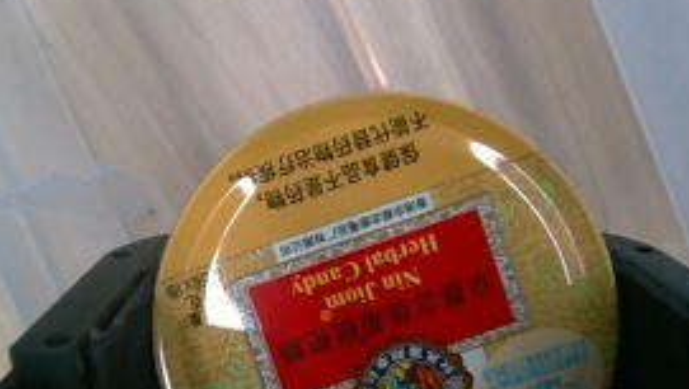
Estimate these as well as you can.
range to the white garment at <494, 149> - not found
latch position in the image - not in the image
round candy tin visible - true
